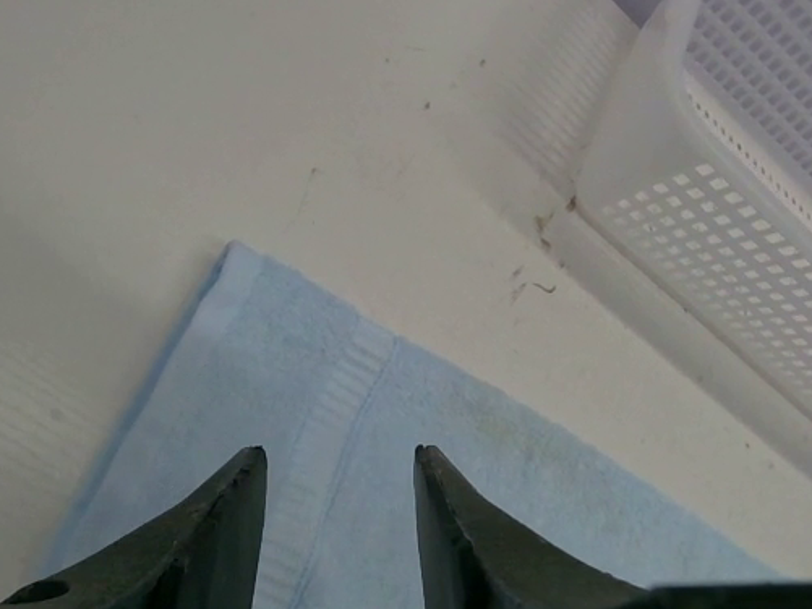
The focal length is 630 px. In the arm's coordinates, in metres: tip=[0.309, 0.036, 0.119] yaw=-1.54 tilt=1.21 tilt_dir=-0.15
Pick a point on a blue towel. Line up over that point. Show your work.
Blue towel: at (271, 363)
Spot straight below the gripper: (228, 499)
Offset right in the image ≈ 0.014 m
Offset up in the image ≈ 0.057 m
Image right, in the arm's axes = (cos(yaw), sin(yaw)) = (cos(-1.54), sin(-1.54)) = (0.031, -1.000)
Image up, in the arm's axes = (-sin(yaw), cos(yaw)) = (1.000, 0.031)
Move = offset right × image right + offset up × image up = 0.014 × (0.031, -1.000) + 0.057 × (1.000, 0.031) = (0.057, -0.012) m
Goal = tip + move = (0.309, 0.036) + (0.057, -0.012) = (0.366, 0.024) m
Length of the move = √(0.057² + (-0.012)²) = 0.058 m
Lined up already (within 0.02 m)? 0.058 ≥ 0.02, so no
